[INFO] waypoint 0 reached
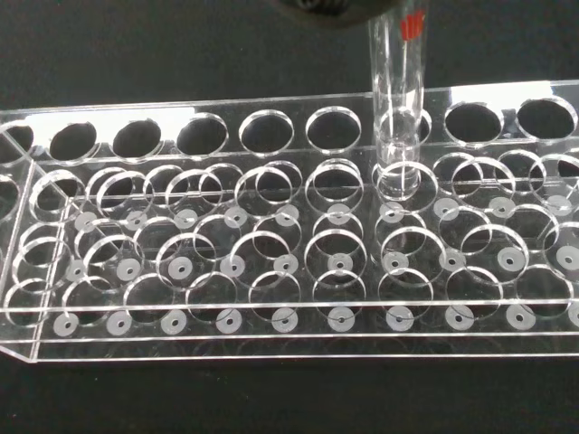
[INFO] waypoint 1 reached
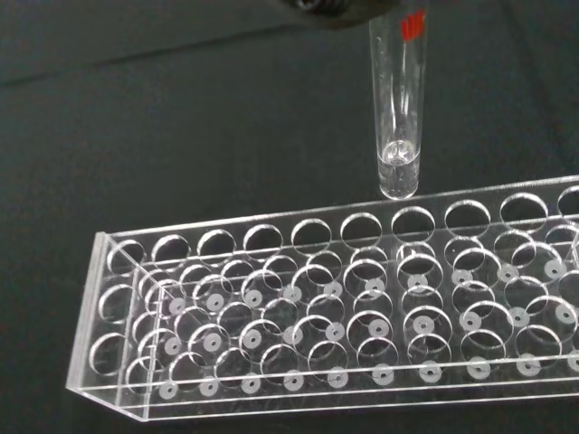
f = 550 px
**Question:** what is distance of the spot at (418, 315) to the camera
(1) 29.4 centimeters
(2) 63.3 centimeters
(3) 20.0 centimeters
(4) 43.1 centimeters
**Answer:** (1)

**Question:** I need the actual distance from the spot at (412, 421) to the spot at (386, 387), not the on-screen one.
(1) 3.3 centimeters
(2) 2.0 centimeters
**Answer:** (2)

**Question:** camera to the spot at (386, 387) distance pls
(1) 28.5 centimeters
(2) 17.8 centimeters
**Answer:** (1)

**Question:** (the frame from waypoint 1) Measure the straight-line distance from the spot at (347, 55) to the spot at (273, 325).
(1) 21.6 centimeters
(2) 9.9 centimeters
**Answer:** (1)

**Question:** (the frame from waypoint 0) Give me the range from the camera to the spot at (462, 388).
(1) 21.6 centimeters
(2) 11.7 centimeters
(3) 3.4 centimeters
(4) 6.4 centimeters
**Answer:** (1)

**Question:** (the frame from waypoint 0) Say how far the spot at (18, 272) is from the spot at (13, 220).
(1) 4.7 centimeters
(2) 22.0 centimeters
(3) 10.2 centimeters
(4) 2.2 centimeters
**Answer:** (4)

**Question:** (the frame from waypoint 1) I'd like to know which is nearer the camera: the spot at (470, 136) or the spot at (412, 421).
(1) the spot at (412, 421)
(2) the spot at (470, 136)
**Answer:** (1)

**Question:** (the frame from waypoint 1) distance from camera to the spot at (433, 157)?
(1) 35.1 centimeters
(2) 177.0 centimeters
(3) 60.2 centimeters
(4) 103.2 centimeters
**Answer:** (1)

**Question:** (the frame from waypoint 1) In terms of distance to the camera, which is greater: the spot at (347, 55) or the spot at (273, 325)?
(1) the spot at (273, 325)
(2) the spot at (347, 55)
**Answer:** (2)

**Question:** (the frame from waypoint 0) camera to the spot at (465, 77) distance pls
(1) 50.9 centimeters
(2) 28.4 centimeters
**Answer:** (2)

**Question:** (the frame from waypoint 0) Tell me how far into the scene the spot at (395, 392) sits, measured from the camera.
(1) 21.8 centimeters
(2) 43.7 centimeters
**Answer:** (1)

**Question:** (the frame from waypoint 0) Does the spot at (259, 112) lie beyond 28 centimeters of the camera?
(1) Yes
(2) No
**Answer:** (2)

